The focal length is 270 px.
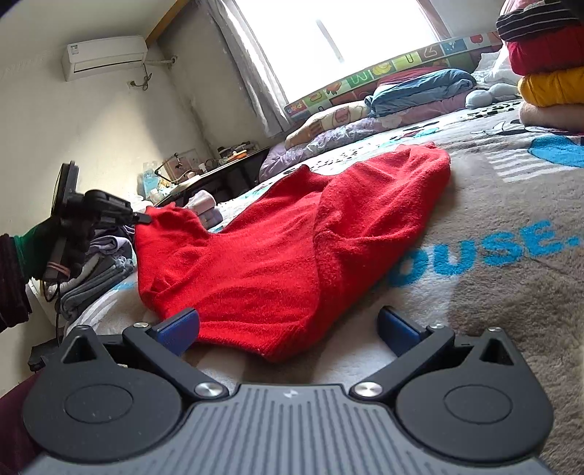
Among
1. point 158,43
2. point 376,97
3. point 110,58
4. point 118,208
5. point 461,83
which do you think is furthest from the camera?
point 158,43

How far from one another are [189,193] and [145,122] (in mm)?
999

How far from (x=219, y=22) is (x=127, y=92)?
3.253ft

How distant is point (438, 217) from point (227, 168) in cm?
181.1

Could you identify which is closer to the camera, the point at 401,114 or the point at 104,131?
the point at 401,114

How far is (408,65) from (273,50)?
1.04 meters

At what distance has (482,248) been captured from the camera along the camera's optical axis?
0.457ft

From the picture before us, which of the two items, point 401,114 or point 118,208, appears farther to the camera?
point 401,114

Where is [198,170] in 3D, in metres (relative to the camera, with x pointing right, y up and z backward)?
(-0.751, 0.629, -2.107)

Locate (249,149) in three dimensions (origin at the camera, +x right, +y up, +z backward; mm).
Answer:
(-315, 788, -2089)

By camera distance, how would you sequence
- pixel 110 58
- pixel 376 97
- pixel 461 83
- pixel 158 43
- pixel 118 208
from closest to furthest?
pixel 118 208 → pixel 461 83 → pixel 376 97 → pixel 110 58 → pixel 158 43

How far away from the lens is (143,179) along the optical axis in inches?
72.63

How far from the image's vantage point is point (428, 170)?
211mm

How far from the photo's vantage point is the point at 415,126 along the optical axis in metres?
0.88

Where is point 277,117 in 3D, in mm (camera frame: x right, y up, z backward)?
(-86, 957, -1857)

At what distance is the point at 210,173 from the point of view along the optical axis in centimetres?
165.4

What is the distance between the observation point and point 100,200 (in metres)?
0.32

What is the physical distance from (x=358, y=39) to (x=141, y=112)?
184.7 cm

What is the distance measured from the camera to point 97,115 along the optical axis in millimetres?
1584

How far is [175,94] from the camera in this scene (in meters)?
2.19

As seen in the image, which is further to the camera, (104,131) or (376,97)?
(104,131)

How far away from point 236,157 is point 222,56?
93.9 centimetres

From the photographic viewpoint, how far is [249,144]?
213.3cm
